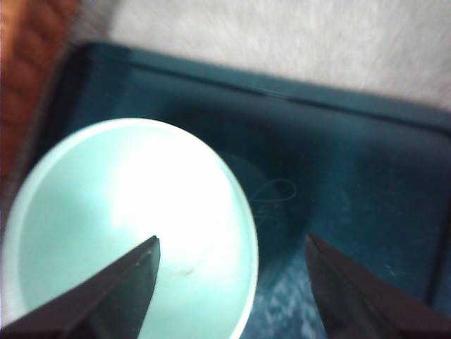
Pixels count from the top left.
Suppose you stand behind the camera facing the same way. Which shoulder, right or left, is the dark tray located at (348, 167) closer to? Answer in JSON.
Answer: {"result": "right"}
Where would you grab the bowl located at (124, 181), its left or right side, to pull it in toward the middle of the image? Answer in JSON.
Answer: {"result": "right"}
